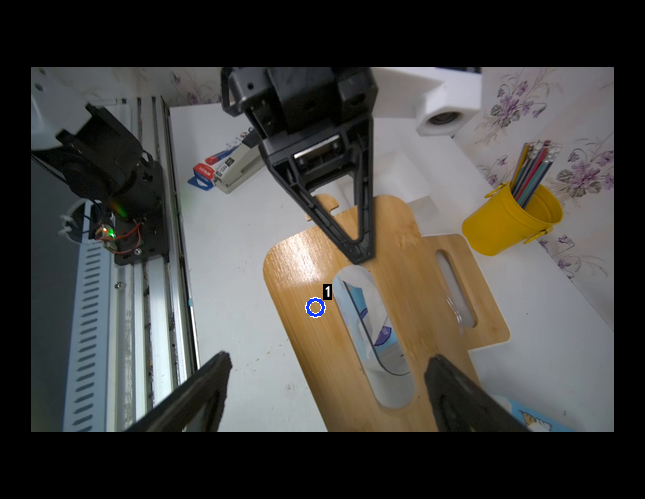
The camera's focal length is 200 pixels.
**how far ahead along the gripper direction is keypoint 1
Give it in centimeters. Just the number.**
4.4

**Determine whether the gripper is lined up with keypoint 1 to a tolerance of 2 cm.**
yes

